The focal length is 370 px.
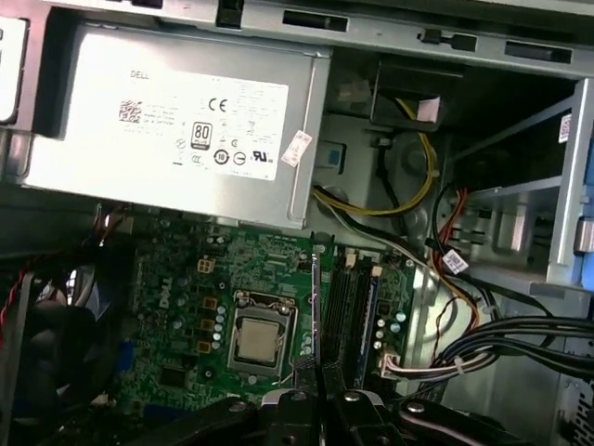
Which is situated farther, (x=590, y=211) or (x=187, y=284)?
(x=187, y=284)

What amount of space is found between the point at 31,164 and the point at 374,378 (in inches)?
10.44

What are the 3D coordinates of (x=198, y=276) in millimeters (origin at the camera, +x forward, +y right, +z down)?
(306, -81, 41)

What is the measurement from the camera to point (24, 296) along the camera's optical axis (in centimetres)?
16.6

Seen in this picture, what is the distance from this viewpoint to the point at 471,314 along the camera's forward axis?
0.294 meters

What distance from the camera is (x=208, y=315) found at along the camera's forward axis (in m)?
0.305

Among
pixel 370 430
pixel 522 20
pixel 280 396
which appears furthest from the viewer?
pixel 522 20

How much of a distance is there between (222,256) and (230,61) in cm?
17.5

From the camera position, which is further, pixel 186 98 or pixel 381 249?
pixel 381 249

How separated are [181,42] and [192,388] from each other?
263 mm

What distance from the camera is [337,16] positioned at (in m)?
0.151

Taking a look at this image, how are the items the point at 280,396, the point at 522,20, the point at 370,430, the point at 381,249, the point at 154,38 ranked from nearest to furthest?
the point at 370,430, the point at 280,396, the point at 522,20, the point at 154,38, the point at 381,249

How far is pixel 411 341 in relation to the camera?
0.309 m

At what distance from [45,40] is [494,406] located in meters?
0.395

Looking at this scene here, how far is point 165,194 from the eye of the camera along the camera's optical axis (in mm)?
165

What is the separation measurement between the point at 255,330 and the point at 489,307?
0.575 ft

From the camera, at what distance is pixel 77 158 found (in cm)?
16.7

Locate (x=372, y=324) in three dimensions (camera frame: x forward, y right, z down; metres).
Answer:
(0.290, 0.061, 0.077)

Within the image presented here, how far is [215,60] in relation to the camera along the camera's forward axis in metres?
0.163

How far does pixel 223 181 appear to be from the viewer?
16.3cm

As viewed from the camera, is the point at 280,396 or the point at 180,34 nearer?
the point at 280,396

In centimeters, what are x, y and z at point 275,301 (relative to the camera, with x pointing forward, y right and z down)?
(30.0, -1.6, 6.1)

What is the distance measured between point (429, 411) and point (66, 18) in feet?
0.687
